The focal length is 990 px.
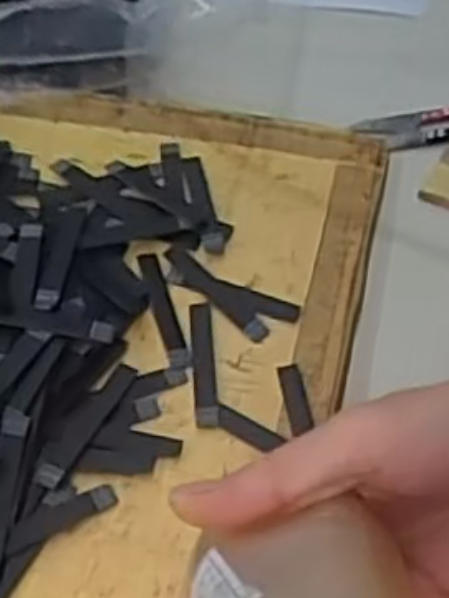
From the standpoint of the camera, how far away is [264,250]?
43.9cm

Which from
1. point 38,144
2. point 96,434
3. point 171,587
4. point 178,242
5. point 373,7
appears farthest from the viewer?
point 373,7

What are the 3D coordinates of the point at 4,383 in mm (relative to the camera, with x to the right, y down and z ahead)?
(-82, 32, 380)

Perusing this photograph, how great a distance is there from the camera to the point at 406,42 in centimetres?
55.7

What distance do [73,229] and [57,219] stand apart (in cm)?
1.1

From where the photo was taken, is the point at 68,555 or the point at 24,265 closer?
the point at 68,555

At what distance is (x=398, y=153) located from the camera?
49.0 cm

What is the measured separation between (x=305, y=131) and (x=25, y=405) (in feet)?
0.65

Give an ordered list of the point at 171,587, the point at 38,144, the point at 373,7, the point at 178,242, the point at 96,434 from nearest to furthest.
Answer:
the point at 171,587
the point at 96,434
the point at 178,242
the point at 38,144
the point at 373,7

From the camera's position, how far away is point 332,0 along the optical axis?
580mm

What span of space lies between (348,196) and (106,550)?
20.1 centimetres

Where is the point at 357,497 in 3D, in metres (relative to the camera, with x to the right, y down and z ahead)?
(0.040, 0.060, 0.293)

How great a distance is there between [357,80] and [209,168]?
0.405 feet

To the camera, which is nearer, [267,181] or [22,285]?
[22,285]

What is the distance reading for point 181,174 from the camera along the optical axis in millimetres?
468

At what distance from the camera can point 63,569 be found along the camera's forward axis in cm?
35.4

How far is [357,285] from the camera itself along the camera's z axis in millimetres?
430

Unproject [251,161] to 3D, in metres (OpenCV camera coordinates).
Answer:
(0.013, -0.064, 0.474)

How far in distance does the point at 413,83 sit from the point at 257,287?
175mm

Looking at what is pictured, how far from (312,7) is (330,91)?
0.06 m

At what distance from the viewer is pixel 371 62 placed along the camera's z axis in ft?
1.81

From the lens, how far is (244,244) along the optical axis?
441 mm

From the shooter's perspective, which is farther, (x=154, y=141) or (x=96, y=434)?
(x=154, y=141)
